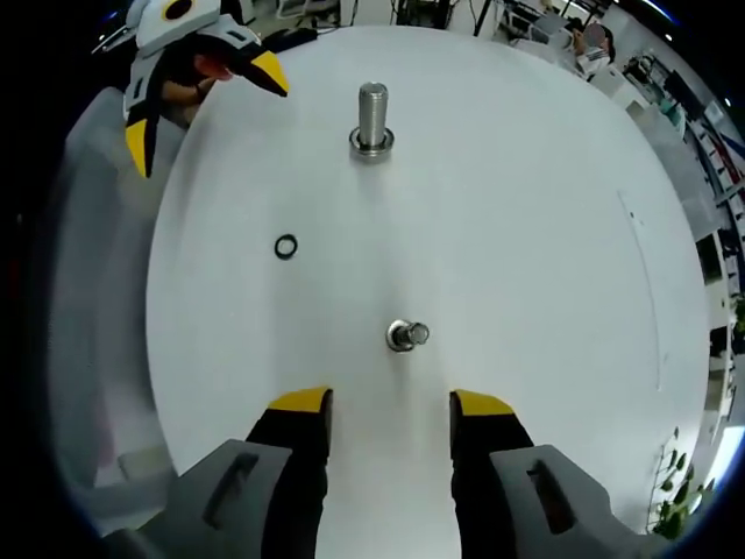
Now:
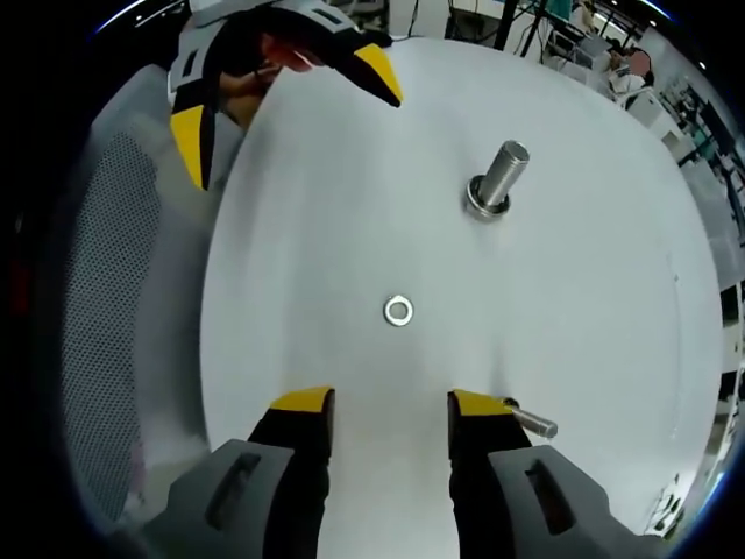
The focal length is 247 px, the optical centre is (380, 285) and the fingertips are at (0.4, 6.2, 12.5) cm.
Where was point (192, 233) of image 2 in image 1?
[139, 222]
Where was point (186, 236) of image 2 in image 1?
[136, 224]
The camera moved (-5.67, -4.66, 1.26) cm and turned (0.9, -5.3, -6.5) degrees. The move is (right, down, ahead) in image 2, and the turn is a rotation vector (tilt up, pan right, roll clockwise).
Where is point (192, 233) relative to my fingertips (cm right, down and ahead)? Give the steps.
In image 1: (139, 222)
Lens distortion: too large to triangulate
Estimated depth ~ 17.3 cm
Right of the camera ~ -17.1 cm
Down from the camera ~ -4.7 cm
From the fingertips = (right, down, depth) - fingertips = (-17.1, -4.7, 17.3) - (0.4, 6.2, 12.5) = (-17.5, -10.9, 4.8) cm
If I closed now, would that point be between the fingertips? no
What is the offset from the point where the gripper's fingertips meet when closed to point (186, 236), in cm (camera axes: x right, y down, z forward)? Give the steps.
In image 1: (136, 224)
Lens distortion: too large to triangulate
Estimated depth ~ 16.9 cm
Right of the camera ~ -17.5 cm
Down from the camera ~ -4.3 cm
From the fingertips = (right, down, depth) - fingertips = (-17.5, -4.3, 16.9) - (0.4, 6.2, 12.5) = (-17.9, -10.5, 4.4) cm
If I closed now, would that point be between the fingertips? no
